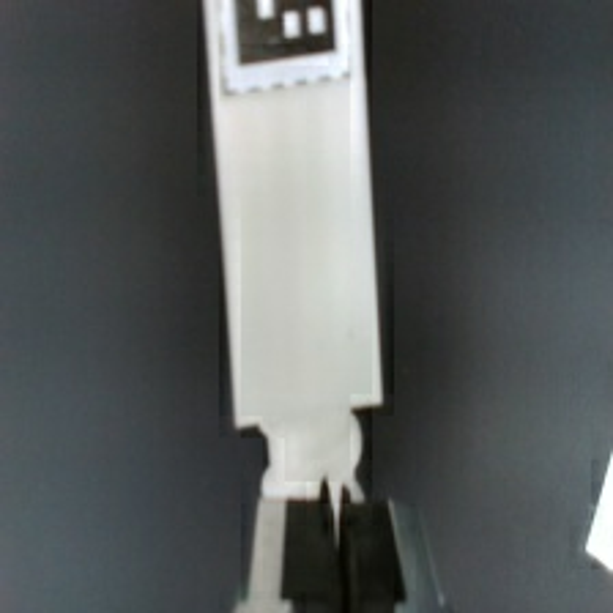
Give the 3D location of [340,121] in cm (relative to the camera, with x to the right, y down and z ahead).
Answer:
(0.6, -2.1, 8.9)

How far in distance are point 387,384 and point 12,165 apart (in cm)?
10.8

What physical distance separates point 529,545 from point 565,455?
0.02 metres

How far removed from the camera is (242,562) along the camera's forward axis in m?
0.12

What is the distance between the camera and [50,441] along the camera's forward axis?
0.12 m

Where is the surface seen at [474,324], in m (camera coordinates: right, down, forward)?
(0.045, 0.004, 0.120)

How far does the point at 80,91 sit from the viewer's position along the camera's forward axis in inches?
4.60

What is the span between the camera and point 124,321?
11.9cm

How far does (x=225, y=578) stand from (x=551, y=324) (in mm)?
99

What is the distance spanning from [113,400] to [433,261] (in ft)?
0.30

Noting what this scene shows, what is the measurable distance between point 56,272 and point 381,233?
89 millimetres

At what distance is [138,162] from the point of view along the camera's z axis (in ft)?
0.39

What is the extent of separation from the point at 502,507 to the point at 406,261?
0.05 meters

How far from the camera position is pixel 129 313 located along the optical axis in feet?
0.39

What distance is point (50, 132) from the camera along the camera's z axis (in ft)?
0.38

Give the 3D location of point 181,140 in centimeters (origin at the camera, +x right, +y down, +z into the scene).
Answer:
(-3.5, -2.5, 11.7)

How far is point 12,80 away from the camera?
116 mm

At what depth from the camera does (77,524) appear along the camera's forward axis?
0.12 meters
